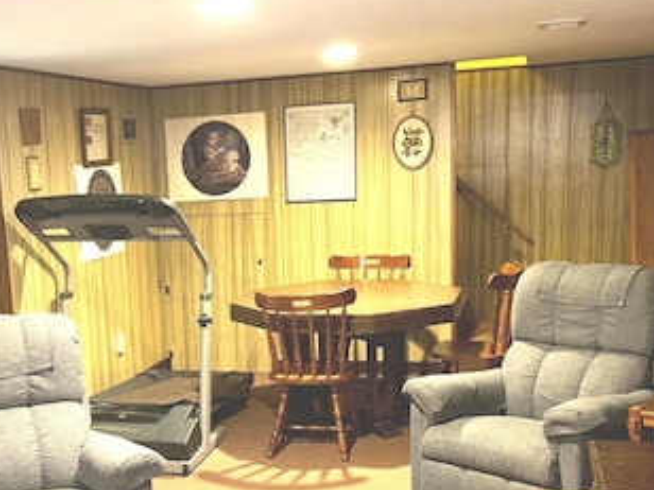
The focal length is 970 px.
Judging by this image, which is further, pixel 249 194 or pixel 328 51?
pixel 249 194

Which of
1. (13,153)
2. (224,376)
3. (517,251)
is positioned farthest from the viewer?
(517,251)

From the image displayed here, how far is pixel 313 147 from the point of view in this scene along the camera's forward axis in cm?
701

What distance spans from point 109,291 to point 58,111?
1.26m

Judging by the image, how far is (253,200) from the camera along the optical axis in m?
7.12

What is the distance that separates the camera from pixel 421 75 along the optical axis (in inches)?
267

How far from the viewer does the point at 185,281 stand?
7253 mm

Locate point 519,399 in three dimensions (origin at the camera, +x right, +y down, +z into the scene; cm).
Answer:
(85, 70, 446)

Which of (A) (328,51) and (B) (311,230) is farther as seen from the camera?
(B) (311,230)

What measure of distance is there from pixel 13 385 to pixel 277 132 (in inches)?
147

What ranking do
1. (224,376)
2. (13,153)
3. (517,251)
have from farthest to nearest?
(517,251)
(224,376)
(13,153)

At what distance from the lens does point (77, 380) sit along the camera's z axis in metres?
3.81

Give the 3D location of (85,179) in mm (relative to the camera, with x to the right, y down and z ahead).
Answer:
(-1537, -425, 6117)

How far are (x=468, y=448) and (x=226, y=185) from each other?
11.6 ft

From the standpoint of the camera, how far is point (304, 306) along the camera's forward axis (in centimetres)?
508

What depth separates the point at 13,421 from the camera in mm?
3597

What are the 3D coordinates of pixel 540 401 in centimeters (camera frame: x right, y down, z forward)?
(92, 69, 437)

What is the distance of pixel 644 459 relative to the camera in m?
3.25

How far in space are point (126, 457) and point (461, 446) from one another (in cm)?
152

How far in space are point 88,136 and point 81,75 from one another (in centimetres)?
41

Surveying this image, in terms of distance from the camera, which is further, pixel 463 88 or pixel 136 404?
pixel 463 88

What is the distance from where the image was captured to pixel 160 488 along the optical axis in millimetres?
4789

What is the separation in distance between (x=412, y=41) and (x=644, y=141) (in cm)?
217
